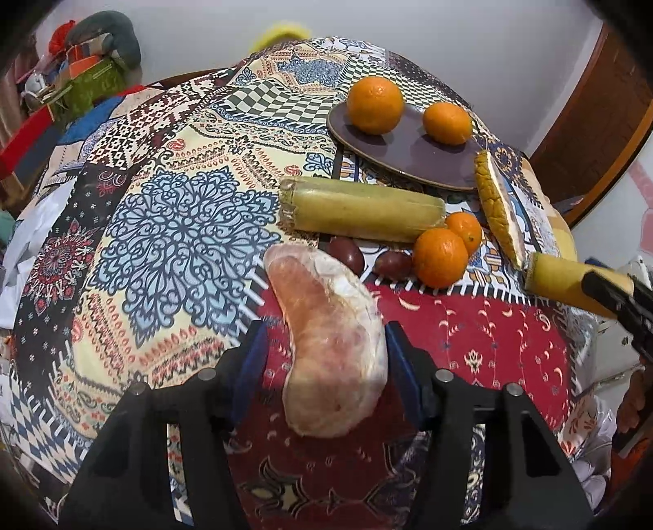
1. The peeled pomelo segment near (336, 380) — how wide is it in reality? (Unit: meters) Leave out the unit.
0.043
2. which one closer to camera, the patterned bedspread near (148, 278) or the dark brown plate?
patterned bedspread
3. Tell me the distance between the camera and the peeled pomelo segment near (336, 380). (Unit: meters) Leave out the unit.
0.096
